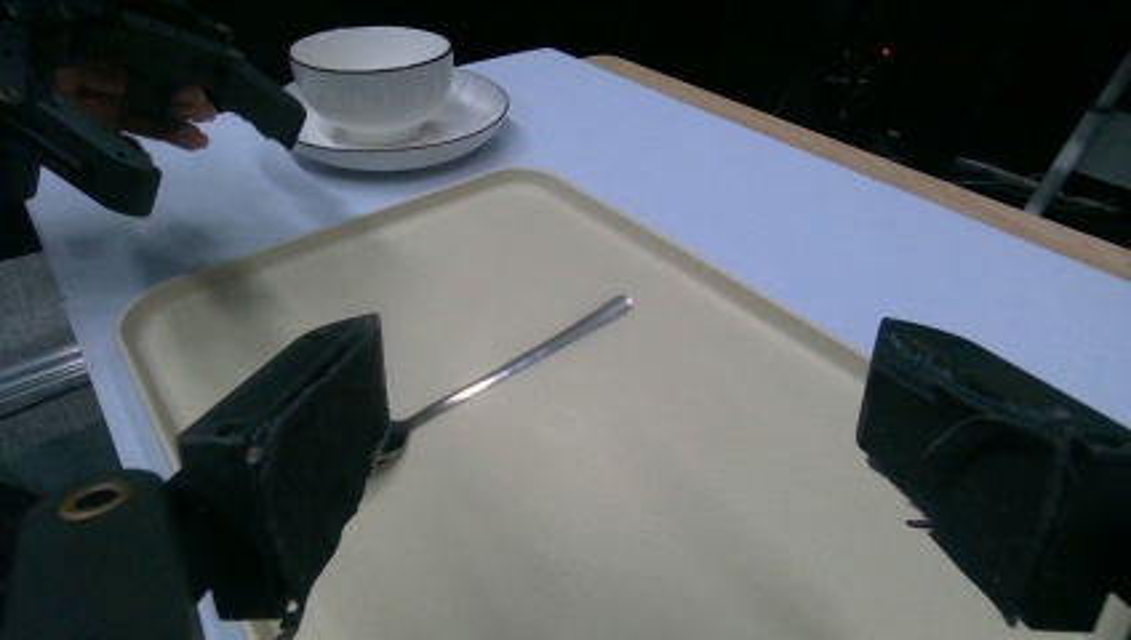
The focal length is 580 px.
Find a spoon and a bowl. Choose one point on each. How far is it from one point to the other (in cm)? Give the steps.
Spoon: at (617, 305), depth ~ 31.4 cm
Bowl: at (374, 73), depth ~ 37.3 cm
Offset in the image plane ~ 21.4 cm
Depth offset = 37.3 - 31.4 = 5.9 cm
Straight-line distance = sqrt(offset in the image plane**2 + depth offset**2) = sqrt(21.4**2 + 5.9**2) = 22.2 cm
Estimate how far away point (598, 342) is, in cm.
29.2
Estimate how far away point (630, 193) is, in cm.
41.5
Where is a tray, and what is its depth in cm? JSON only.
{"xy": [641, 500], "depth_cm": 22.5}
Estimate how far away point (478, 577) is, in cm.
20.0
